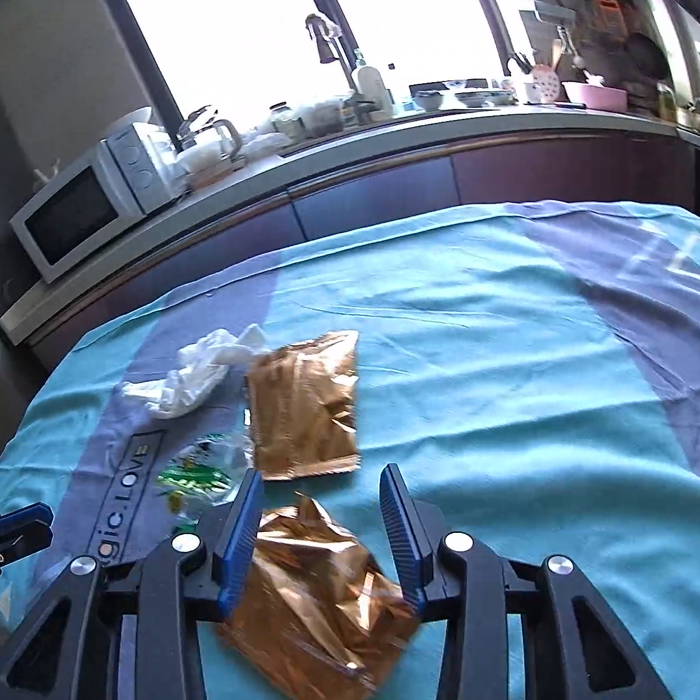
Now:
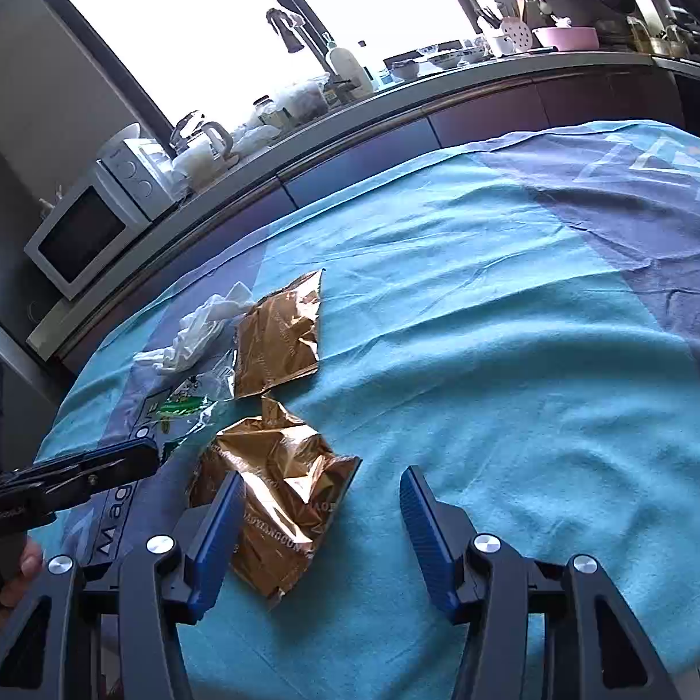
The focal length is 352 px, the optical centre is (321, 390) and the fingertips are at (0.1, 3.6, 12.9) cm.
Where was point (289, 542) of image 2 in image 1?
[339, 665]
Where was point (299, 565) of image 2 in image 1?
[353, 691]
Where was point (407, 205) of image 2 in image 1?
[444, 266]
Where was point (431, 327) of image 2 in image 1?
[484, 436]
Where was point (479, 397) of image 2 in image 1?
[533, 527]
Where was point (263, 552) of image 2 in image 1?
[307, 669]
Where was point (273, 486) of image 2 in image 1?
[321, 607]
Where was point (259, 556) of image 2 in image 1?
[303, 671]
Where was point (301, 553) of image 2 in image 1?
[354, 678]
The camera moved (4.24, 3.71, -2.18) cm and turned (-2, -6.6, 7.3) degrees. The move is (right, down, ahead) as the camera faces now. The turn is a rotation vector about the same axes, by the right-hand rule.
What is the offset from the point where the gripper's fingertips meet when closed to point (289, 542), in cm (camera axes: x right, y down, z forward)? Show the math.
In image 1: (339, 665)
Lens distortion: too large to triangulate
Estimated depth ~ 11.7 cm
Right of the camera ~ -1.2 cm
Down from the camera ~ 5.4 cm
From the fingertips = (right, down, depth) - fingertips = (-1.2, 5.4, 11.7) - (0.1, 3.6, 12.9) = (-1.3, 1.8, -1.2) cm
Between the fingers? maybe
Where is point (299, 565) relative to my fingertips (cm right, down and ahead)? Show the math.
In image 1: (353, 691)
Lens distortion: too large to triangulate
Estimated depth ~ 11.2 cm
Right of the camera ~ -0.8 cm
Down from the camera ~ 6.1 cm
From the fingertips = (right, down, depth) - fingertips = (-0.8, 6.1, 11.2) - (0.1, 3.6, 12.9) = (-0.9, 2.5, -1.7) cm
Between the fingers? no
